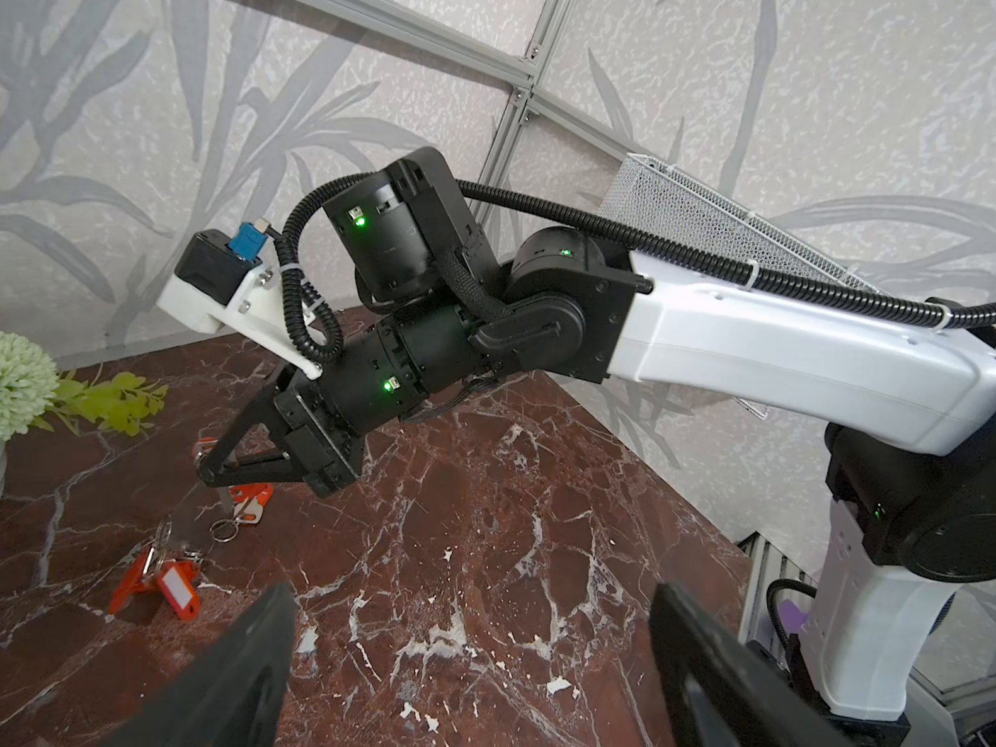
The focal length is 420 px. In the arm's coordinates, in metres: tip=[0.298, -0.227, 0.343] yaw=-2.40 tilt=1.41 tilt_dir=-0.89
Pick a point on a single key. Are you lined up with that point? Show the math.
Single key: pixel (248, 502)
Spot straight below the gripper: below the picture
Offset right in the picture ≈ -0.114 m
Offset up in the picture ≈ 0.228 m
Picture right, in the arm's axes = (cos(yaw), sin(yaw)) = (cos(-2.40), sin(-2.40)) = (-0.737, -0.675)
Picture up, in the arm's axes = (-sin(yaw), cos(yaw)) = (0.675, -0.737)
Move = offset right · picture right + offset up · picture up = -0.114 · (-0.737, -0.675) + 0.228 · (0.675, -0.737) = (0.238, -0.091) m
New position = tip + move = (0.298, -0.227) + (0.238, -0.091) = (0.536, -0.318) m
Length of the move = √(0.238² + (-0.091)²) = 0.255 m
Lined up (within 0.02 m)? 0.255 ≥ 0.02, so no
